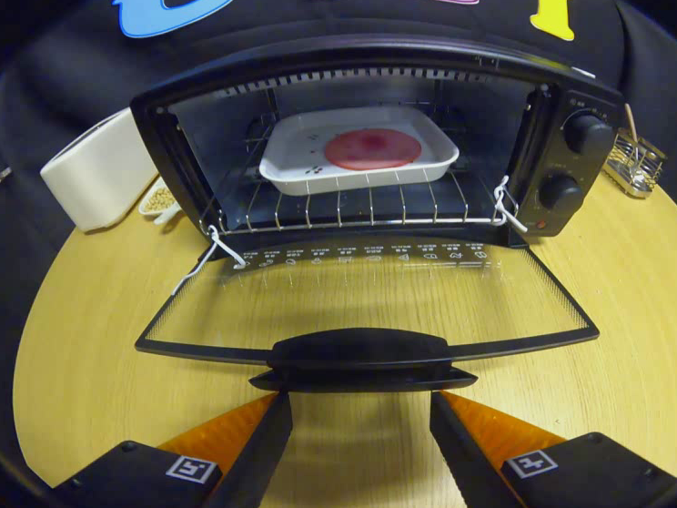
Has the white tray @ [297, 176] got more than 100 mm of space between it and the camera? Write 1 for yes and 0 for no.
1
How far away does the black toaster oven @ [573, 156] sit from the point where this was shot? No need to be exact.
That's 161 mm.
The spot at pixel [519, 215] or the spot at pixel [586, 162], which one's closer?
Going with the spot at pixel [586, 162].
Tell me the distance from the viewpoint to the spot at pixel [123, 381]. No need to be exact.
About 202 mm.
How far away does the spot at pixel [207, 335] sit from the point where this was shot? No need to be exact.
It's 224 mm away.
